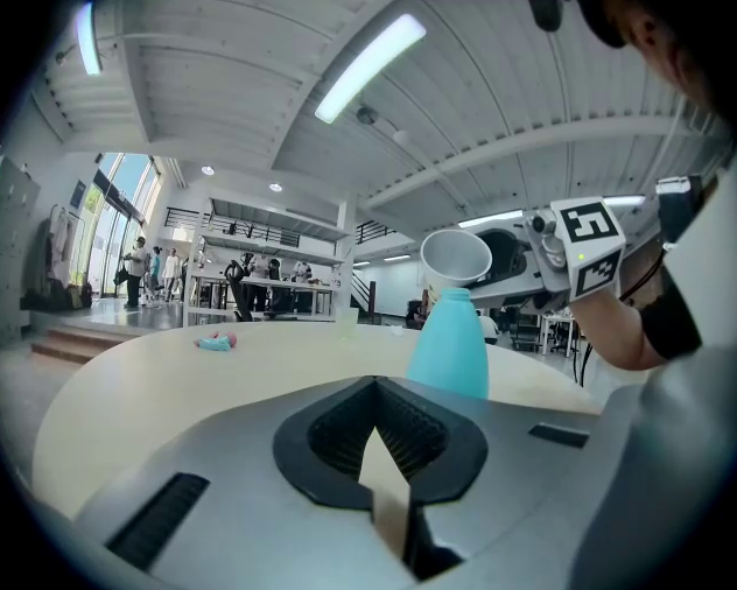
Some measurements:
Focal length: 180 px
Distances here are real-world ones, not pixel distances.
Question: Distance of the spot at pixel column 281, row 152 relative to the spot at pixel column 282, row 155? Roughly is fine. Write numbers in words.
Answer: Seven centimetres

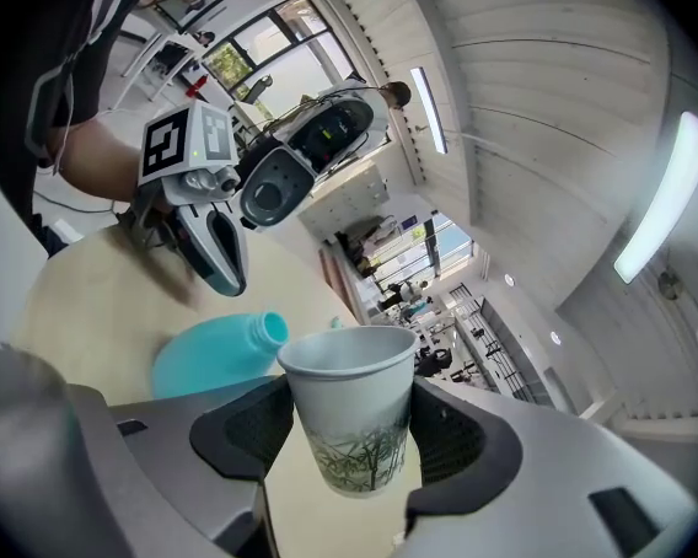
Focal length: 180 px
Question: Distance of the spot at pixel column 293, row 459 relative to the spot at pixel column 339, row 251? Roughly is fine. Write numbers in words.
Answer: Four hundred thirty-eight centimetres

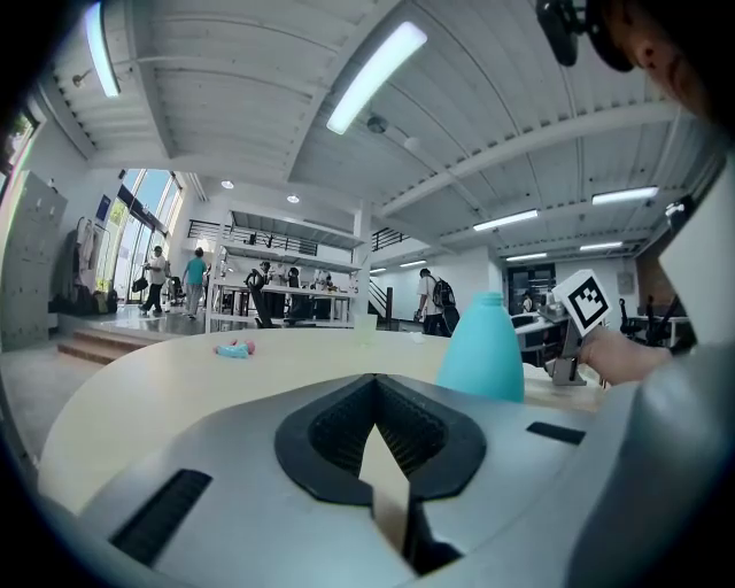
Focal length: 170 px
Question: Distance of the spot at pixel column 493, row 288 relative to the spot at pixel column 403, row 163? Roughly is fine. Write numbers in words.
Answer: Four hundred twenty-two centimetres

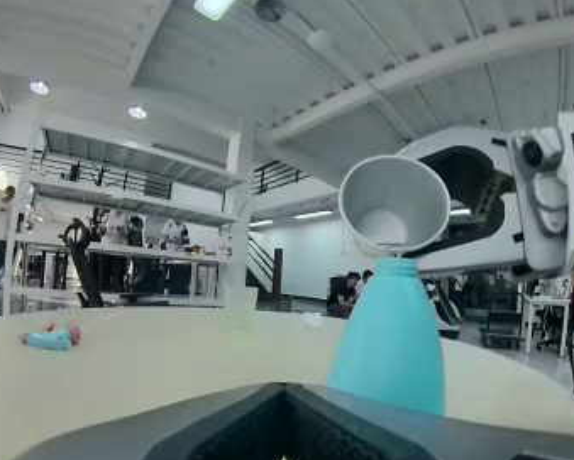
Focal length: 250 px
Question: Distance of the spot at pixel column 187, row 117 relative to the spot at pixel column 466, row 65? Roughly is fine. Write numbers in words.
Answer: Two hundred eighty-nine centimetres

